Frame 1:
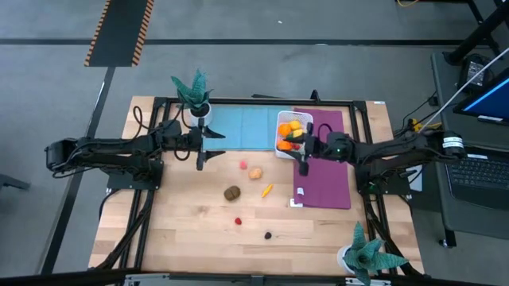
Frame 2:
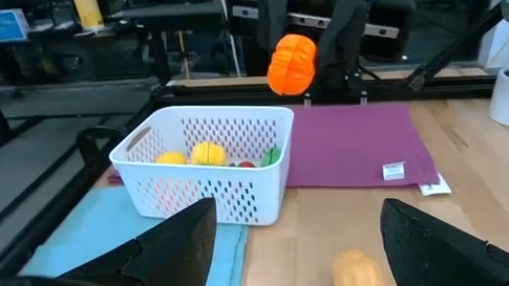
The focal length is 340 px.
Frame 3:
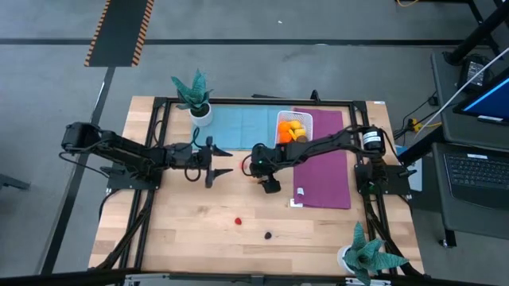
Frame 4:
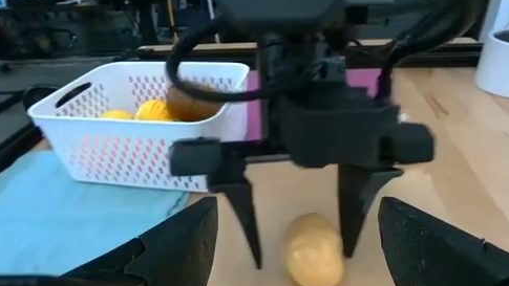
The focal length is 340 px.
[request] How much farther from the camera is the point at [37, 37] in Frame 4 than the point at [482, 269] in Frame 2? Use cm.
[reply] 338.3 cm.
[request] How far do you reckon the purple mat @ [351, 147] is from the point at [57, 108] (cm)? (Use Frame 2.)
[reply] About 308.8 cm.
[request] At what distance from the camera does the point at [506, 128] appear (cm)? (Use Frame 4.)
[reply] About 40.2 cm.
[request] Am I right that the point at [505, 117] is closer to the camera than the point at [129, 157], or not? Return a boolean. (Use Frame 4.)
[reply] False
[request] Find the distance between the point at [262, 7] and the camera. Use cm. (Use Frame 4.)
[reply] About 15.8 cm.
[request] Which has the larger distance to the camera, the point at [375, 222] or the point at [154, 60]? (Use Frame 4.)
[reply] The point at [154, 60].
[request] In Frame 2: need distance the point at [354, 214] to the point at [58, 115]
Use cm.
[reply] About 297.5 cm.
